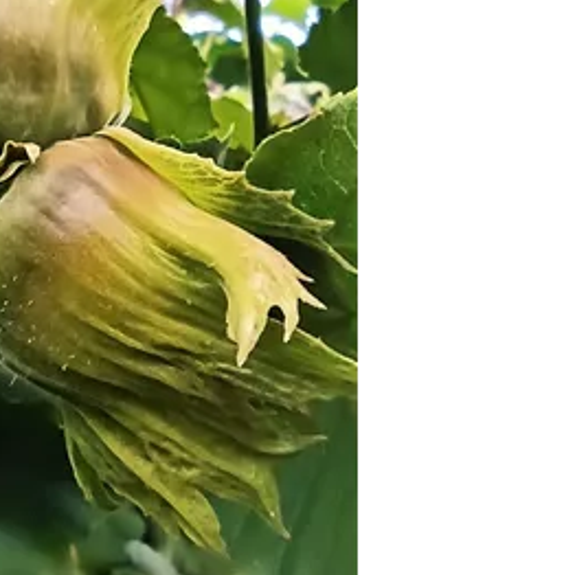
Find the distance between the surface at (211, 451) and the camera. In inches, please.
9.5
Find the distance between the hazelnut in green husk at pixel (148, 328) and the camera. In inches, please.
9.2
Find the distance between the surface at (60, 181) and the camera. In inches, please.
9.1
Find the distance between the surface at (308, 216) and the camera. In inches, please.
9.5
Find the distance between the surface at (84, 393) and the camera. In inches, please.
9.4
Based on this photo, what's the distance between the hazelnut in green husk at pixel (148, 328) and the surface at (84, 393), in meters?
0.011
